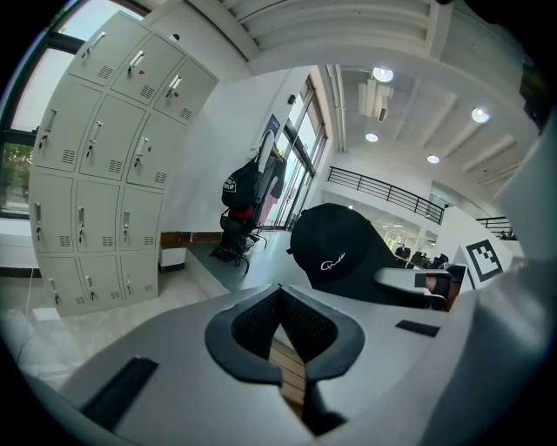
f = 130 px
**Do you have the cap in sight? (yes/no)**
yes

